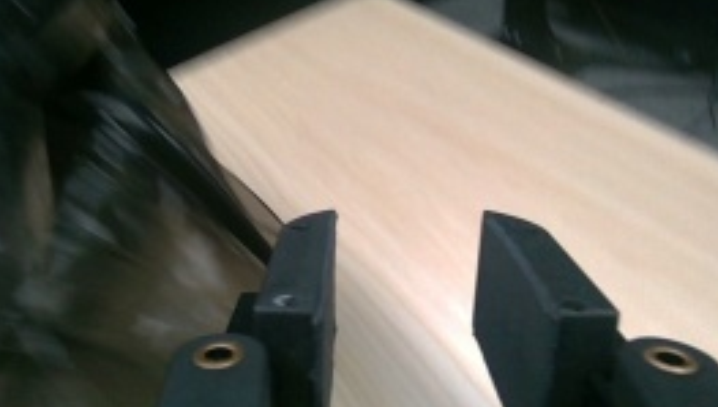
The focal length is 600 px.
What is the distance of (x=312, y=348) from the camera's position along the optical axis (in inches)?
2.84

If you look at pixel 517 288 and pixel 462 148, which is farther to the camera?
pixel 462 148

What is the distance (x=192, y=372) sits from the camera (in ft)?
0.21

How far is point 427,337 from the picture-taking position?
12.79 inches

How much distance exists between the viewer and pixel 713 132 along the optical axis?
142.7cm

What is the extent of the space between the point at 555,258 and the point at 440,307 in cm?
25.8

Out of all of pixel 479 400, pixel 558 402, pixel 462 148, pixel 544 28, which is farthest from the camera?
pixel 544 28

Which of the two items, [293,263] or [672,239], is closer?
[293,263]

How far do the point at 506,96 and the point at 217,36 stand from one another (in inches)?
37.29

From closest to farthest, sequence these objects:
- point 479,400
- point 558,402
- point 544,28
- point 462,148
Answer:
point 558,402
point 479,400
point 462,148
point 544,28

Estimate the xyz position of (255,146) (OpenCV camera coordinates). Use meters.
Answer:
(-0.083, -0.046, 0.473)

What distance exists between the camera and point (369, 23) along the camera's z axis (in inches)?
23.33

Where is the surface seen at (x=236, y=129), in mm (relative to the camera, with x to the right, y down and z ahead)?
(-102, -61, 494)

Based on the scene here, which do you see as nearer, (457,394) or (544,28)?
(457,394)

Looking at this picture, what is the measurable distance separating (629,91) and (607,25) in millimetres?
188

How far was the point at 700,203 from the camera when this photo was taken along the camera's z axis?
1.200 feet

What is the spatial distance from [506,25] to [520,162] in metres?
1.33

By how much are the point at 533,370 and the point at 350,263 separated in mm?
294

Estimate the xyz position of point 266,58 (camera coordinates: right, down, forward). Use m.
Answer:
(-0.089, -0.139, 0.572)

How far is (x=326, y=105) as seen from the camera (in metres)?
0.50

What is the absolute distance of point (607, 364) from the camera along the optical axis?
7.1 centimetres

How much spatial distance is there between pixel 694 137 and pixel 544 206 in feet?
4.11

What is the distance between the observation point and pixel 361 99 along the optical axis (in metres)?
0.50
